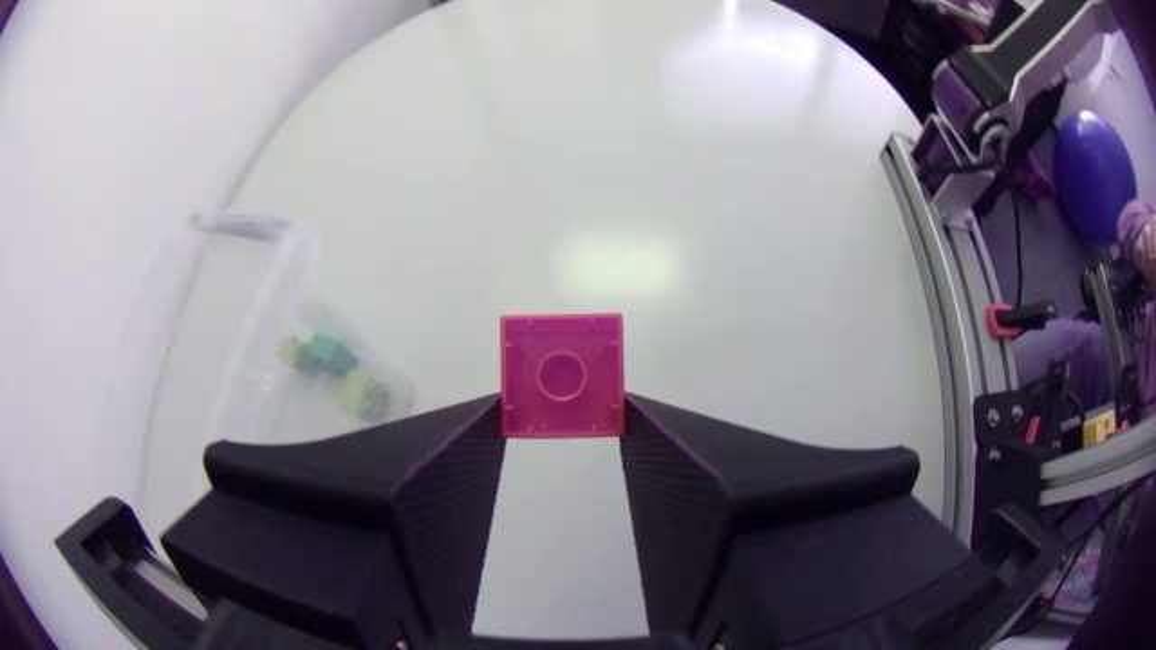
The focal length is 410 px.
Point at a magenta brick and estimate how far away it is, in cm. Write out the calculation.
Position in the image: (562, 376)
Edge pixels: (559, 314), (562, 435)
Span in pixels = √((562 − 559)² + (435 − 314)²) = 121 px
Actual span ≈ 3.3 cm
Depth = focal length × actual span / span in pixels = 410 × 3.3 / 121 = 11.2 cm
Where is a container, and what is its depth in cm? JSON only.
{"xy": [253, 309], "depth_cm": 13.3}
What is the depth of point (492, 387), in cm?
29.1
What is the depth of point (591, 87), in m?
0.427
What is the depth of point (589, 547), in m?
0.230
